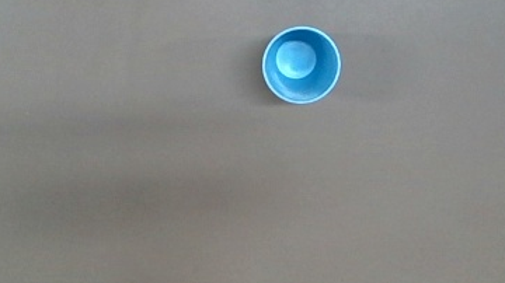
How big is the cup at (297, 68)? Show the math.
Real span ≈ 9.0 cm
Edge pixels: (273, 92), (329, 37)
Span in pixels = √((329 − 273)² + (92 − 37)²) = 78 px
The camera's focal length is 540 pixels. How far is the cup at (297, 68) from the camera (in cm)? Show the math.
Distance from the camera = focal length × real span ÷ span in pixels = 540 × 9.0 ÷ 78 = 62.3 cm
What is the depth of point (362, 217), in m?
0.69
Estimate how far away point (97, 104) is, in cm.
67.0
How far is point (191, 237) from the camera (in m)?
0.69
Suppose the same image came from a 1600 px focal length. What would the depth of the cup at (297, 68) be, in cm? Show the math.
Distance from the camera = focal length × real span ÷ span in pixels = 1600 × 9.0 ÷ 78 = 184.6 cm
